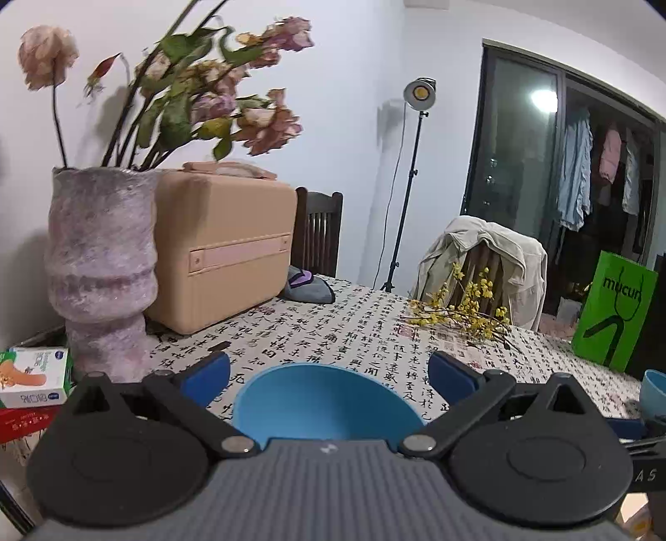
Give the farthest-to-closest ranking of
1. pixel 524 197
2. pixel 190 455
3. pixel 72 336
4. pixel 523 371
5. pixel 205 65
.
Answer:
1. pixel 524 197
2. pixel 523 371
3. pixel 205 65
4. pixel 72 336
5. pixel 190 455

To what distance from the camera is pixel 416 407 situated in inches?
14.72

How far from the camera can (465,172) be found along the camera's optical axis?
1.84m

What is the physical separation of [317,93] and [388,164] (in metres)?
1.01

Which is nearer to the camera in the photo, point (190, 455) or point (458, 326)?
point (190, 455)

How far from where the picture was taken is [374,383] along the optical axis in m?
0.27

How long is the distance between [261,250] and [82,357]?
1.141 feet

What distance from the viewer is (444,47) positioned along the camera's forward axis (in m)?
1.68

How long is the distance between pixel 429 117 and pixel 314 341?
6.083ft

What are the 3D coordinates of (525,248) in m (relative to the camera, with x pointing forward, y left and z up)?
(1.211, -0.886, 0.128)

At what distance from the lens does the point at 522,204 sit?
1.88m

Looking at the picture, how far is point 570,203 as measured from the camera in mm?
2097

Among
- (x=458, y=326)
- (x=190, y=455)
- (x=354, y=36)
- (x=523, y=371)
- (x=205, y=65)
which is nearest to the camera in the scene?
(x=190, y=455)

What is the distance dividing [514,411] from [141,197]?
1.053 ft

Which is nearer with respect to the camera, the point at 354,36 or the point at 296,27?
the point at 296,27

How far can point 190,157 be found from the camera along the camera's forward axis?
0.50 meters

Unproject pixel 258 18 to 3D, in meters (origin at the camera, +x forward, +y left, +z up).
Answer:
(0.562, 0.180, 0.644)

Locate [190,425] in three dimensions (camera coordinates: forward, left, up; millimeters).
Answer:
(65, 34, -37)

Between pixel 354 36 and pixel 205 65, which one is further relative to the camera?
pixel 354 36

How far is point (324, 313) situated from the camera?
627mm

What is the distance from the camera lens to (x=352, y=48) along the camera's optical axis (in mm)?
1108

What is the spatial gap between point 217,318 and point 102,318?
23.6cm

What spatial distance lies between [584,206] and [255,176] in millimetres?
2843
